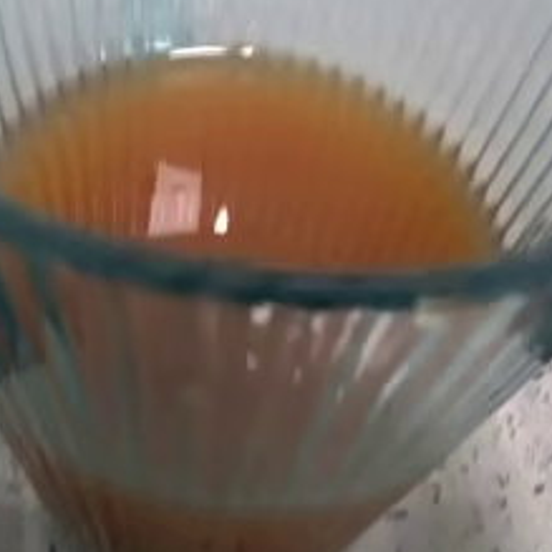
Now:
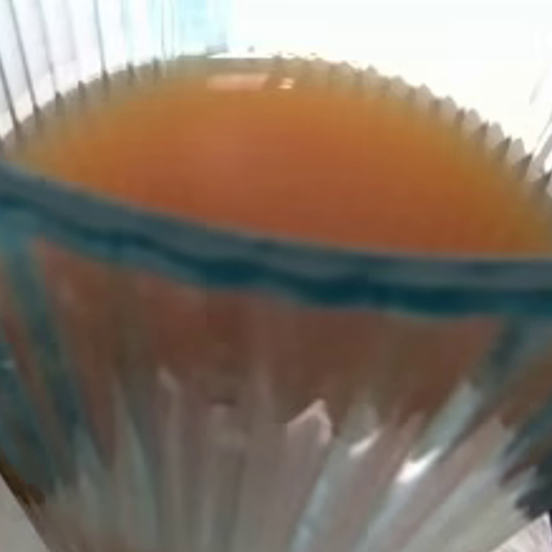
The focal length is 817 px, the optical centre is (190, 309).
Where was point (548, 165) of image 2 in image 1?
moved
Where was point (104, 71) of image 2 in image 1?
moved
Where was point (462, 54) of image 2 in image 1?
out of view
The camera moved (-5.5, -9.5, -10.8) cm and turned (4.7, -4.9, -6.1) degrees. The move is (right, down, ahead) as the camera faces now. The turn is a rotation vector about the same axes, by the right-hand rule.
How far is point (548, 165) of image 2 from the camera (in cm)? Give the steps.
Match in image 1: it moved, so can't triangulate
Depth by eye ≈ 11.4 cm
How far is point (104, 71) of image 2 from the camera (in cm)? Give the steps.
Match in image 1: it moved, so can't triangulate
Depth by eye ≈ 12.2 cm
